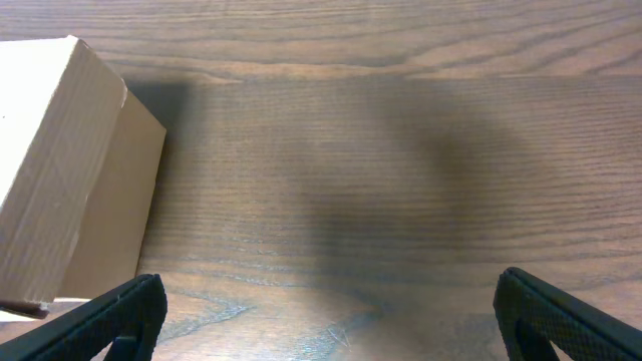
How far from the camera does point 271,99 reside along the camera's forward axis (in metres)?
0.270

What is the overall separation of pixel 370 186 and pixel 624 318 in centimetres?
16.7

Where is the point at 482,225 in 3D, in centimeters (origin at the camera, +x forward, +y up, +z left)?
(21.7, -3.1, -11.0)

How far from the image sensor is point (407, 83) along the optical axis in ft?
0.874

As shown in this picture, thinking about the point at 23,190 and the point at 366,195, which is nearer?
the point at 23,190

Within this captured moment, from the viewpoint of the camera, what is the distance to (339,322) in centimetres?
20.0

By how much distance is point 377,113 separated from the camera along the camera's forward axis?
25.7cm

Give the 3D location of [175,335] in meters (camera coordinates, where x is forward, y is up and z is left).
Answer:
(0.203, -0.098, 0.090)

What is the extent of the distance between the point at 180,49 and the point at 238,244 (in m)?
0.195

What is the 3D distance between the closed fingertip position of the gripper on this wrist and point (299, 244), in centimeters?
12.7

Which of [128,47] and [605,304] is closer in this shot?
[605,304]

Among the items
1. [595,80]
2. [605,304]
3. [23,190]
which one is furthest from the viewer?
[595,80]

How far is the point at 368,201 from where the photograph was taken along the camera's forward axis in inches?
9.02

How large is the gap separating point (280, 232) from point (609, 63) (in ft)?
0.963

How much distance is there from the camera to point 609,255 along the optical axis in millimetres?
203

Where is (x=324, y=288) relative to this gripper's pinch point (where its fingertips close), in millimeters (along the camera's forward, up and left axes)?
(113, -35, -4)

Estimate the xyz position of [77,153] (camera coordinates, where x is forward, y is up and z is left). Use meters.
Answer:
(0.161, 0.013, 0.120)

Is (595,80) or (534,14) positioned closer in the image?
(595,80)

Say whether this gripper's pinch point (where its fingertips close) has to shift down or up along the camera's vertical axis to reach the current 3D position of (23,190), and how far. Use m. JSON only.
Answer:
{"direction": "up", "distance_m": 0.030}

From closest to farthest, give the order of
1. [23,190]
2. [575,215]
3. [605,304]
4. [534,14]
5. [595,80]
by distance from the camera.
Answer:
[23,190]
[605,304]
[575,215]
[595,80]
[534,14]

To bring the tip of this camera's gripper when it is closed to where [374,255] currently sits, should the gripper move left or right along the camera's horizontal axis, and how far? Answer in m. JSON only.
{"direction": "right", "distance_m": 0.037}

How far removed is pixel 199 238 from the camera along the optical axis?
227mm

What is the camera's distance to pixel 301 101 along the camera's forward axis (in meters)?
0.267

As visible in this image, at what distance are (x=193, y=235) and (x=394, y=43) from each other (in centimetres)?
22.8

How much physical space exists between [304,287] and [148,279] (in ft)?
0.443

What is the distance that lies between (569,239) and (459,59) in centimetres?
15.9

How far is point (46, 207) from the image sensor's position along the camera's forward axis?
0.144m
